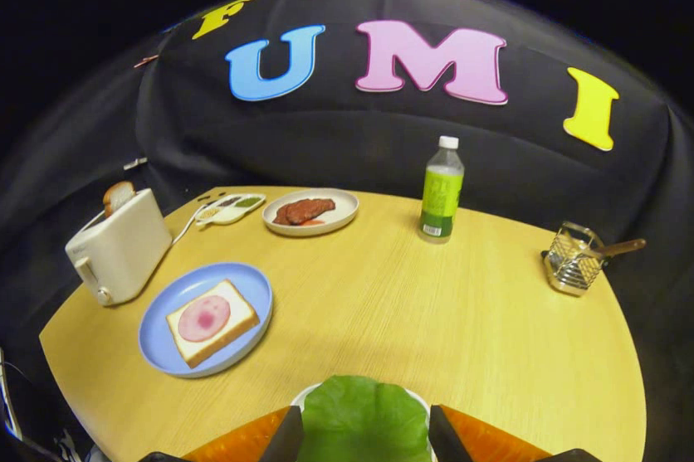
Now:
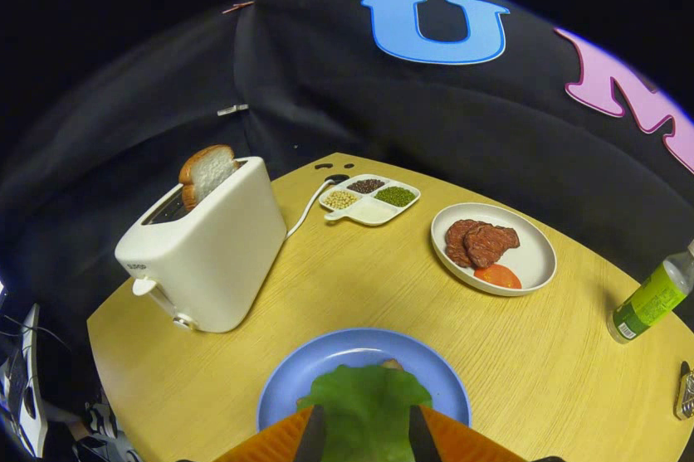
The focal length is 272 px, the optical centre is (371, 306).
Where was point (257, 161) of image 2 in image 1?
[148, 190]
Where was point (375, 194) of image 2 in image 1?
[234, 205]
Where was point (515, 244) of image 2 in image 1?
[330, 207]
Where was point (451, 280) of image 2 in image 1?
[277, 237]
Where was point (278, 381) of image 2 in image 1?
[157, 307]
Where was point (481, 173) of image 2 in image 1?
[314, 173]
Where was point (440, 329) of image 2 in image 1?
[265, 264]
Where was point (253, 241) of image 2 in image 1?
[148, 239]
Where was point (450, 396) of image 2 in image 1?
[263, 291]
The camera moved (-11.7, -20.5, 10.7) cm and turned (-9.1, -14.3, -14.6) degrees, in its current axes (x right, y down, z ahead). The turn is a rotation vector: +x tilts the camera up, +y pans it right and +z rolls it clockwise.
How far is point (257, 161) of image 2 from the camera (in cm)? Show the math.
In image 1: (148, 190)
Lens distortion: too large to triangulate
Depth ≈ 28.3 cm
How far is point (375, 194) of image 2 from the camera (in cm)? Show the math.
In image 1: (234, 205)
Lens distortion: too large to triangulate
Depth ≈ 46.8 cm
